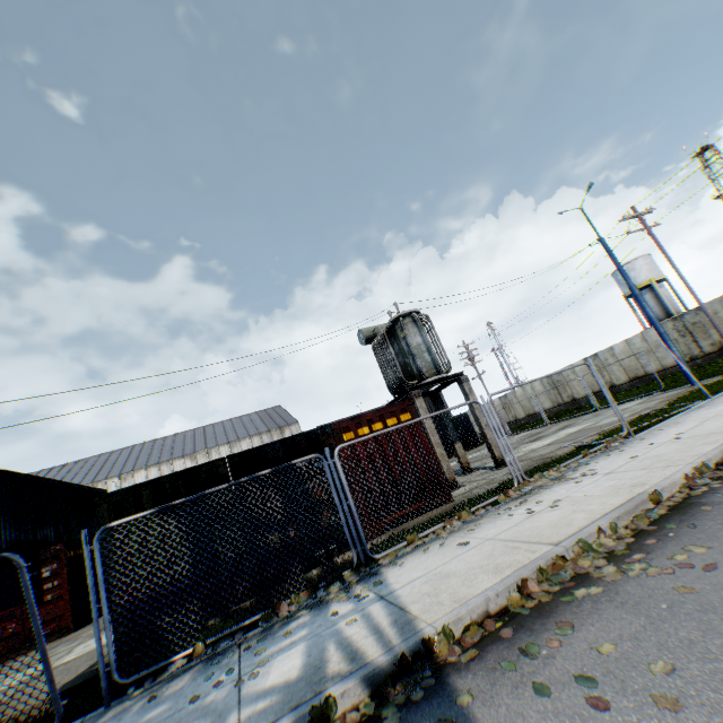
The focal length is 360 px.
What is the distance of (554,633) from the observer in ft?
10.2

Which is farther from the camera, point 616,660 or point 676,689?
point 616,660

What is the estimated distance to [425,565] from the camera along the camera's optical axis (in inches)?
214

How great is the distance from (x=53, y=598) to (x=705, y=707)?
1750 cm

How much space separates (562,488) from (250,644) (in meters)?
5.84

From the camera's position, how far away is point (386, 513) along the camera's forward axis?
29.9 ft

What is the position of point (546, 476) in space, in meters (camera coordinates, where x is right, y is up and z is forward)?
(4.02, -2.49, 7.86)

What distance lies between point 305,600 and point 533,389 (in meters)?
34.1

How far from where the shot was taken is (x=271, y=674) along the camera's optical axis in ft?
12.5

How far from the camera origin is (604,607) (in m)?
3.19

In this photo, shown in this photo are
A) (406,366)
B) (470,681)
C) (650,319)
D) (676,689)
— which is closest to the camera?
(676,689)

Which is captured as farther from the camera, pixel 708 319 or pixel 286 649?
pixel 708 319

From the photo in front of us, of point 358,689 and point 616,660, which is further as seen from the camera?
point 358,689

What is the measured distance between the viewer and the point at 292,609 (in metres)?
5.50

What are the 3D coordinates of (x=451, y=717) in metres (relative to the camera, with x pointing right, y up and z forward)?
(0.64, -2.56, 2.59)

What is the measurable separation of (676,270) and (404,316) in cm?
1624

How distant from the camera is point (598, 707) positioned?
87.9 inches

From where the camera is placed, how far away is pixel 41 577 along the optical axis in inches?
495

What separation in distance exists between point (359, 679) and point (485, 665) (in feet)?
3.58

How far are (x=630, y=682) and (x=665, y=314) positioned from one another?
49.0 metres

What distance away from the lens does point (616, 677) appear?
94.7 inches

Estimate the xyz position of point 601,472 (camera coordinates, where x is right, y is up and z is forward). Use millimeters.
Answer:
(4589, -2127, 6910)

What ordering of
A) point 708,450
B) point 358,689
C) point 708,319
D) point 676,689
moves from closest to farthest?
point 676,689
point 358,689
point 708,450
point 708,319
